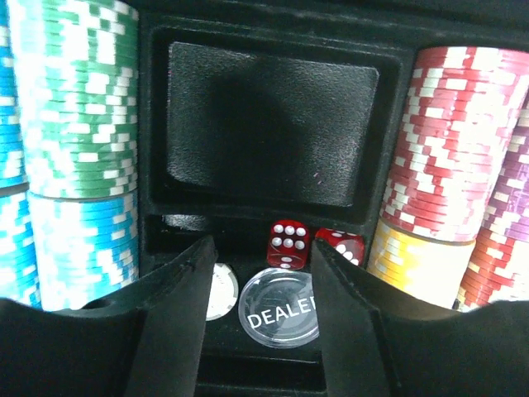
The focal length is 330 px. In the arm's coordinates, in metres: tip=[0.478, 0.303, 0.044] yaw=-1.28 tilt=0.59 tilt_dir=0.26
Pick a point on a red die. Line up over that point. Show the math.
Red die: pixel (289, 243)
Where the gripper would land: (261, 237)
Offset right in the picture ≈ 0.013 m
Offset up in the picture ≈ 0.004 m
Picture right, in the arm's axes = (cos(yaw), sin(yaw)) = (cos(-1.28), sin(-1.28)) = (0.287, -0.958)
Picture up, in the arm's axes = (-sin(yaw), cos(yaw)) = (0.958, 0.287)
Move = offset right · picture right + offset up · picture up = 0.013 · (0.287, -0.958) + 0.004 · (0.958, 0.287) = (0.008, -0.011) m
New position = tip + move = (0.478, 0.303) + (0.008, -0.011) = (0.486, 0.292) m
Distance to move = √(0.008² + (-0.011)²) = 0.014 m
Lined up already (within 0.02 m)? 0.014 < 0.02, so yes
